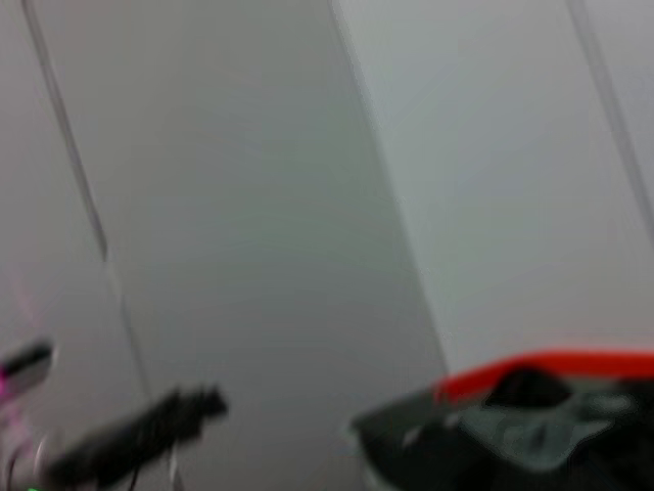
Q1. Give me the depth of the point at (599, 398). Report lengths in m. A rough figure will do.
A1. Its depth is about 0.52 m.

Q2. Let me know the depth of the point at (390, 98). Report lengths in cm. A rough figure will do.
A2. 85 cm from the camera.

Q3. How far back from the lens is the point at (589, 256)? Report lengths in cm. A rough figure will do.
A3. 62 cm.

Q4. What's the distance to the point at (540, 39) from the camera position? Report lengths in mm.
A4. 615 mm or so.

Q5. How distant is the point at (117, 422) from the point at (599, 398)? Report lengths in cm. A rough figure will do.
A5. They're about 52 cm apart.

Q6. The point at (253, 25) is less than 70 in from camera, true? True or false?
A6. True.

